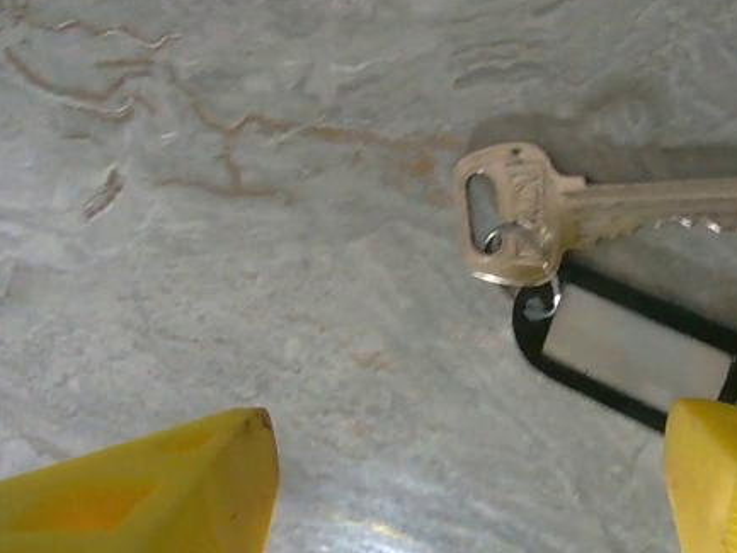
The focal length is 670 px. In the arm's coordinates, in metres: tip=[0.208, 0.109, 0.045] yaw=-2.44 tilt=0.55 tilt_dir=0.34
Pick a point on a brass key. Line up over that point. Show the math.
Brass key: pixel (599, 213)
Where the gripper would land: (554, 344)
Gap right in the image: about 0.007 m
Gap up in the image: about 0.025 m
Image right, in the arm's axes = (cos(yaw), sin(yaw)) = (cos(-2.44), sin(-2.44)) = (-0.764, -0.645)
Image up, in the arm's axes = (-sin(yaw), cos(yaw)) = (0.645, -0.764)
Move = gap right * image right + gap up * image up = 0.007 * (-0.764, -0.645) + 0.025 * (0.645, -0.764) = (0.011, -0.024) m
New position = tip + move = (0.208, 0.109) + (0.011, -0.024) = (0.219, 0.085) m
Distance to move = sqrt(0.011^2 + (-0.024)^2) = 0.026 m
Lined up to begin with (within 0.02 m)? 0.026 >= 0.02, so no
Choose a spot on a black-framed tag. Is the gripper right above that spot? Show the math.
Black-framed tag: pixel (654, 358)
Where the gripper would land: (554, 344)
Gap right in the image: about 0.018 m
Gap up in the image: about 0.001 m
Image right, in the arm's axes = (cos(yaw), sin(yaw)) = (cos(-2.44), sin(-2.44)) = (-0.764, -0.645)
Image up, in the arm's axes = (-sin(yaw), cos(yaw)) = (0.645, -0.764)
Move = gap right * image right + gap up * image up = 0.018 * (-0.764, -0.645) + 0.001 * (0.645, -0.764) = (-0.013, -0.012) m
New position = tip + move = (0.208, 0.109) + (-0.013, -0.012) = (0.195, 0.097) m
Distance to move = sqrt((-0.013)^2 + (-0.012)^2) = 0.018 m
Lined up (within 0.02 m)? 0.018 < 0.02, so yes
